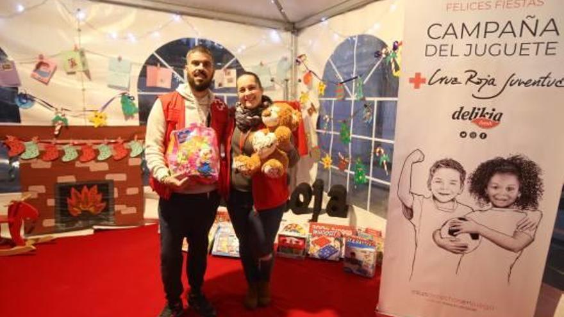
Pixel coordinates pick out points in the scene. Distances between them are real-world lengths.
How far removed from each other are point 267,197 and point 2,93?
2198mm

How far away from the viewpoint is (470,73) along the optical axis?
130 centimetres

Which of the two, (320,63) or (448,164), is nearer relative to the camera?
(448,164)

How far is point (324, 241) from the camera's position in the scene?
2266 mm

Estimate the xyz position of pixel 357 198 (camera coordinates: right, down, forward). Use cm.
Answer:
(62, 32, 258)

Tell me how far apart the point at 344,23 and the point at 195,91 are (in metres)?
1.64

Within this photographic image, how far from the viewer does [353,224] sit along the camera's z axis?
8.27 ft

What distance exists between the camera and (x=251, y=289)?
5.50 feet

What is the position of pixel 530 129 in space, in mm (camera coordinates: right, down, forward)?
(1003, -117, 1281)

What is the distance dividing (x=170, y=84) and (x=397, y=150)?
2.03 meters

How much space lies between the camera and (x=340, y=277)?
200cm

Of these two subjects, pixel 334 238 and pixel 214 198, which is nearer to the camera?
pixel 214 198

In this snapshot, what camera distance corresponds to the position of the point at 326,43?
8.98 ft

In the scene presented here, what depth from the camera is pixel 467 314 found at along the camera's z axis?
4.87 feet

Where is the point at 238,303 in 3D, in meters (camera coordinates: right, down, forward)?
(-0.23, 0.79, 1.72)

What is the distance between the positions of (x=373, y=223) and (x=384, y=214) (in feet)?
0.38

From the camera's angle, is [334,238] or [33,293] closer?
[33,293]

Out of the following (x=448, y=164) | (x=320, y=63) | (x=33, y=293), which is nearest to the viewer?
(x=448, y=164)

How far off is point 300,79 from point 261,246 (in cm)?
202

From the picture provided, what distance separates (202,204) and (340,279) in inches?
42.1

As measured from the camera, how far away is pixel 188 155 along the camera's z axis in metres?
1.28

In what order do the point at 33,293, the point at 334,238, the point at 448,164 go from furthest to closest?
the point at 334,238, the point at 33,293, the point at 448,164

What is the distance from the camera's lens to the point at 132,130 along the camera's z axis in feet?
8.51
